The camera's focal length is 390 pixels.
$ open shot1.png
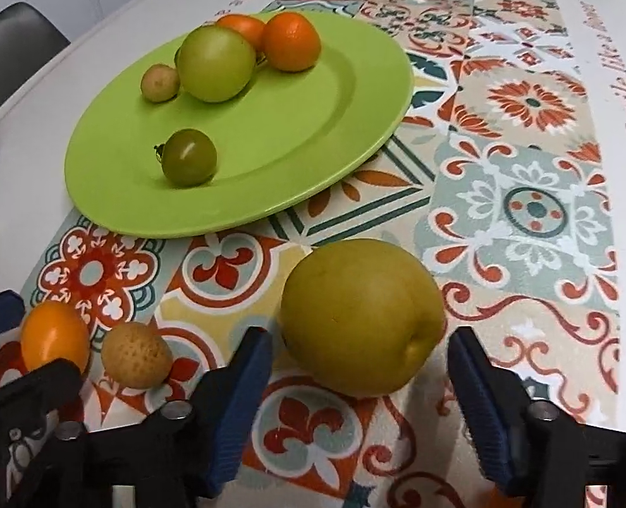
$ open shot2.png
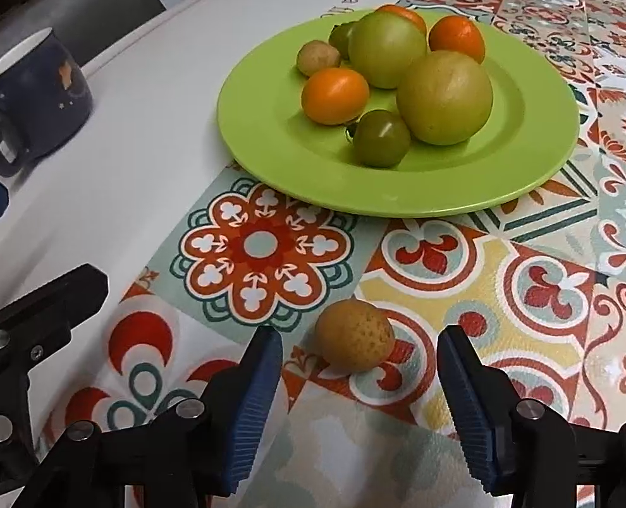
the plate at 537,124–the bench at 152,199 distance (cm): 22.0
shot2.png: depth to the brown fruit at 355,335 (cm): 12.5
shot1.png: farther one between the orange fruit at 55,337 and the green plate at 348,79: green plate
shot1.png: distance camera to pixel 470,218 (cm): 16.1
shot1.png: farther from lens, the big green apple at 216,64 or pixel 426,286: big green apple at 216,64
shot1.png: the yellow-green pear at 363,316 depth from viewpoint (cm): 9.9
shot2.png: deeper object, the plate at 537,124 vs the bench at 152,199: bench
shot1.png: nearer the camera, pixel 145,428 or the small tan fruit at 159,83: pixel 145,428
